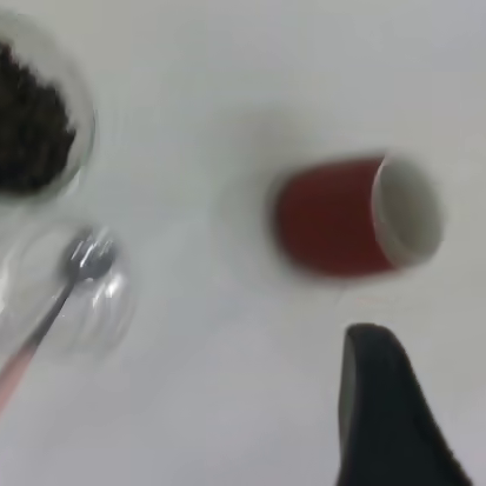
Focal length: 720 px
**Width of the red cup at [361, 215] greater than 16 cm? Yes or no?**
no

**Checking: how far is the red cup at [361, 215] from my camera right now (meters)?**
0.439

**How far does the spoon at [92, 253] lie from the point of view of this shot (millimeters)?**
406

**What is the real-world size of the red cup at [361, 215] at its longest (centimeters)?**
11.0

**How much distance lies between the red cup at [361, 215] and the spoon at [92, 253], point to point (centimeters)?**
16.3

